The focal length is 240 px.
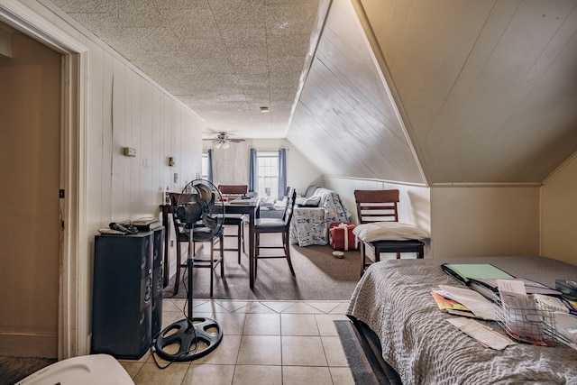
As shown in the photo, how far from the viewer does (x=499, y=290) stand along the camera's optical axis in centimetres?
94

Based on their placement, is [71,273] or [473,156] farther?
[473,156]

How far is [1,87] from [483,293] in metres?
3.06

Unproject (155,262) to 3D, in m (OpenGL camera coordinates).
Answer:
(-0.99, -0.52, -1.79)

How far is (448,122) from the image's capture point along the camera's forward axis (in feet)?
5.61

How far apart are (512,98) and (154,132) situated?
300 centimetres

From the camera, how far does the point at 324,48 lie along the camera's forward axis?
77.4 inches

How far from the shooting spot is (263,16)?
4.85ft

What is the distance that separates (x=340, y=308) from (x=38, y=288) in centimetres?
220

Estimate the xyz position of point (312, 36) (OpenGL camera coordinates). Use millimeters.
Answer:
(173, 1127, -1740)

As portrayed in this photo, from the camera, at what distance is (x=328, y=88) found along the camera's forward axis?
2488 millimetres

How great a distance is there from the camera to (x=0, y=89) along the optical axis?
1.56 meters

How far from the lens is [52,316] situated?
158cm

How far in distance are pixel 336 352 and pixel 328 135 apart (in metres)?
2.92

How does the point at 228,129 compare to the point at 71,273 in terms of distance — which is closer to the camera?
the point at 71,273

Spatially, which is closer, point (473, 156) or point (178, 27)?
point (178, 27)

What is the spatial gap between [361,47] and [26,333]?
2.94 metres

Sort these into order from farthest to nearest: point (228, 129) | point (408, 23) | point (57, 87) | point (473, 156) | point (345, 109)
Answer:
1. point (228, 129)
2. point (345, 109)
3. point (473, 156)
4. point (57, 87)
5. point (408, 23)

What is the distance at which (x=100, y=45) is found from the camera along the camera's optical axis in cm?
175

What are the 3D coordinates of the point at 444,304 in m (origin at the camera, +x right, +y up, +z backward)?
(0.69, -0.49, -1.06)

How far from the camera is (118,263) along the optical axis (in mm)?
1572

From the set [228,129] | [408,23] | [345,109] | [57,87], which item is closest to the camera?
[408,23]

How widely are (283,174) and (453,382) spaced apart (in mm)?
6125
